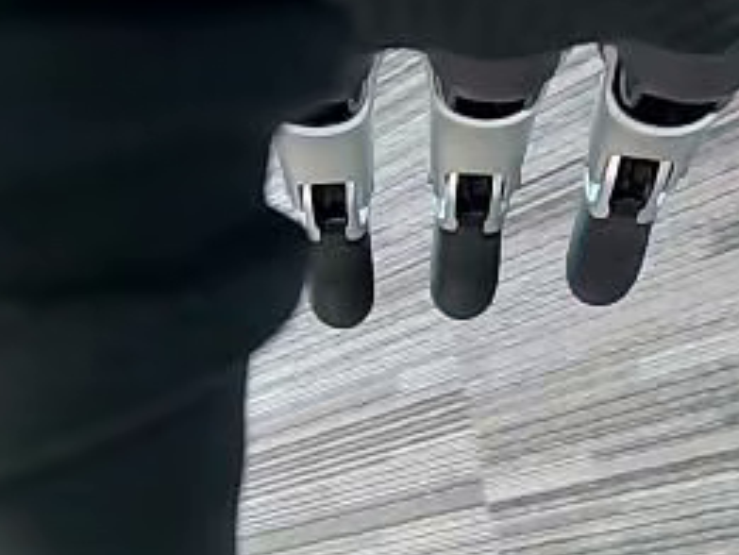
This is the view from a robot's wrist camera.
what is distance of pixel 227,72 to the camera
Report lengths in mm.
Pixel 227,72 sits about 56 mm away.
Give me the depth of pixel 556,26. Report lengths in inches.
About 3.7 in from the camera.
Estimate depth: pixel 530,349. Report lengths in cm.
66.8 cm or so.
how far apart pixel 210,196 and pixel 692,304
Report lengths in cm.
Around 59.3 cm, point to point.
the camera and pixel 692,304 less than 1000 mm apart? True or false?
true
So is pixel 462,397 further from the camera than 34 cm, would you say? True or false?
true
